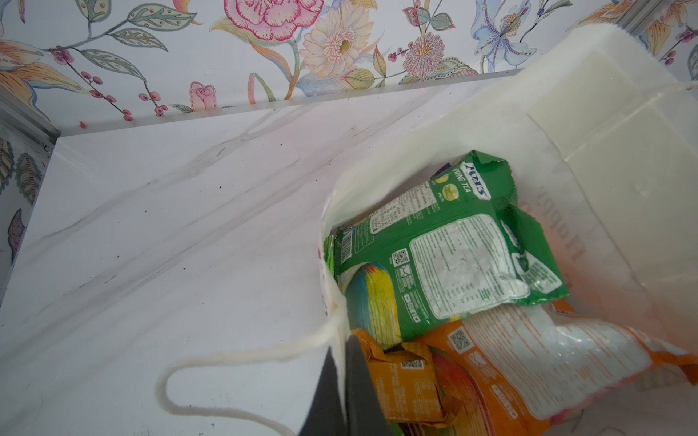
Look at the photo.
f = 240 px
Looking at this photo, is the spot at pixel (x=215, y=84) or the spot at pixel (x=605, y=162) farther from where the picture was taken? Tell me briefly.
I think the spot at pixel (x=215, y=84).
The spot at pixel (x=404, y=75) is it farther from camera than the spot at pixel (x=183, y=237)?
Yes
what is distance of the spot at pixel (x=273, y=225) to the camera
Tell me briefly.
About 37.1 cm from the camera.
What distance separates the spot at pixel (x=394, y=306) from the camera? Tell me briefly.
17.2 cm from the camera.
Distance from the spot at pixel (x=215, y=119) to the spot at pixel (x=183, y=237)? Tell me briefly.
About 22.0 cm, straight-line.
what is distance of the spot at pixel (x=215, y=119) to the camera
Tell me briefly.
Depth: 45.7 cm.
